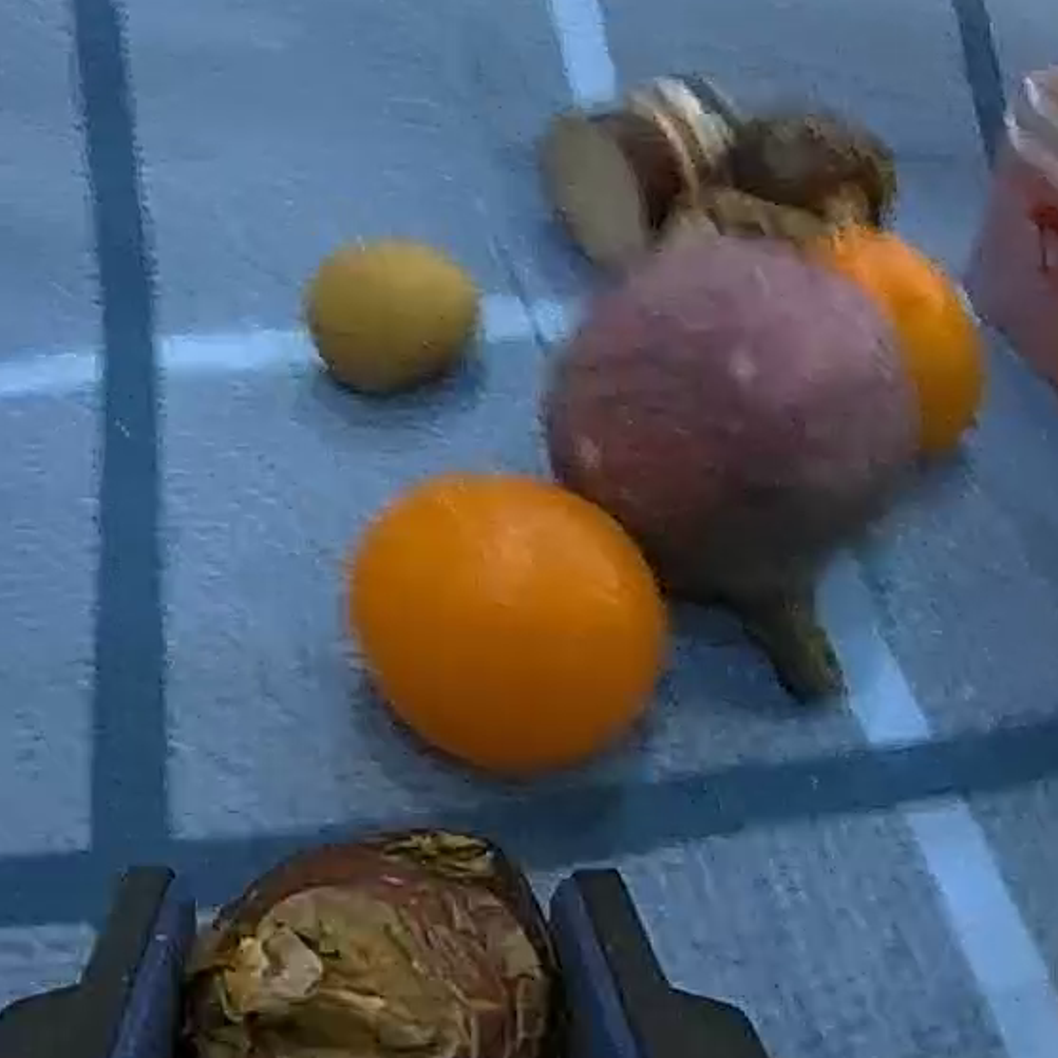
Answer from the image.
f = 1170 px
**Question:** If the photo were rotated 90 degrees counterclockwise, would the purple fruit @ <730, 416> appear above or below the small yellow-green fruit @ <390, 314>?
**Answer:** above

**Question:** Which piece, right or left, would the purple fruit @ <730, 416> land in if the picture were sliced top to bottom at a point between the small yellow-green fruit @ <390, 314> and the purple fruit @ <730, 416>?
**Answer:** right

